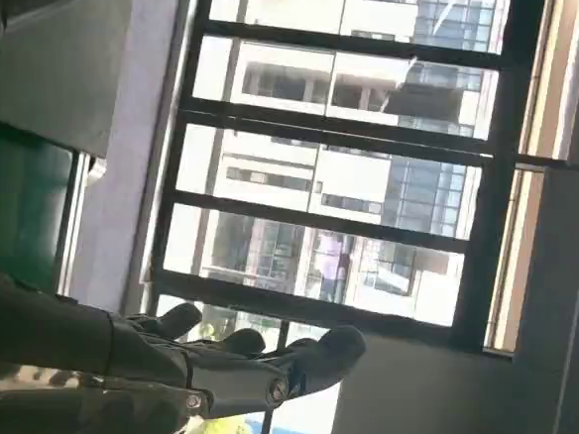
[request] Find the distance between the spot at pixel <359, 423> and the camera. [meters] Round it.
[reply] Approx. 2.4 m.
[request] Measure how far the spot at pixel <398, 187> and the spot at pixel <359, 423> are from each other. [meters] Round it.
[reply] Approx. 1.4 m.
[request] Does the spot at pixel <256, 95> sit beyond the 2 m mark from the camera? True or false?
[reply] True.
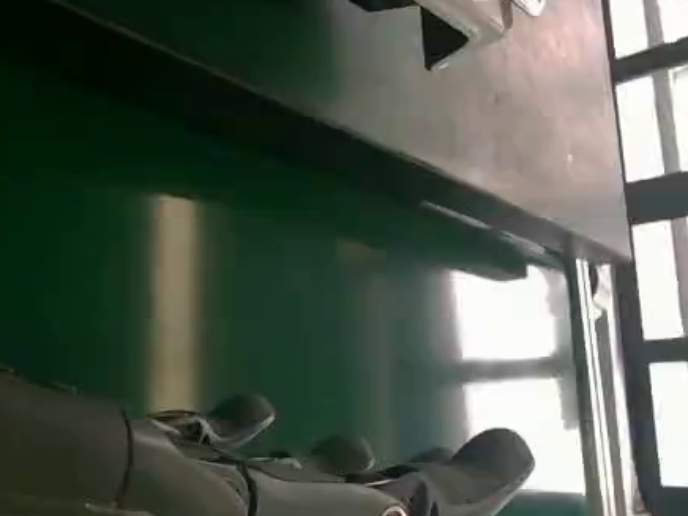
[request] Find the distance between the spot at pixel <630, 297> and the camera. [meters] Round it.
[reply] Approx. 2.6 m.
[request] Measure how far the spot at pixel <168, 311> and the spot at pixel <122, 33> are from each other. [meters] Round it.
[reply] Approx. 0.1 m.
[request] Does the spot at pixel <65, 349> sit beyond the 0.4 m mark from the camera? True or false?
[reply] False.
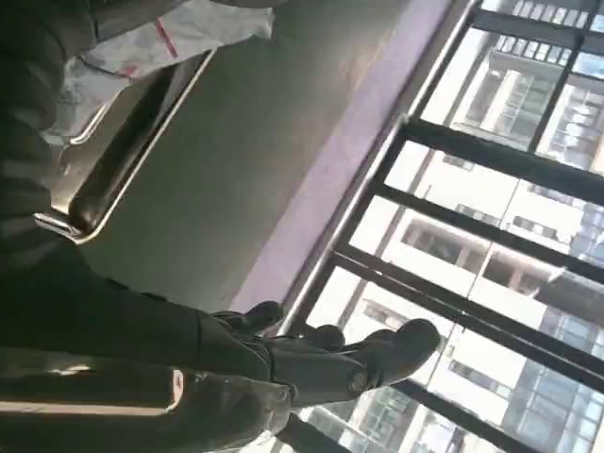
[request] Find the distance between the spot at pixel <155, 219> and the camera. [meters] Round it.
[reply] Approx. 0.5 m.
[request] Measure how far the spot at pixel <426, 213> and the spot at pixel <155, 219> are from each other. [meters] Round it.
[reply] Approx. 2.6 m.
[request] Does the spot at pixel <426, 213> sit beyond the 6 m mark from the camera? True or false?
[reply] False.
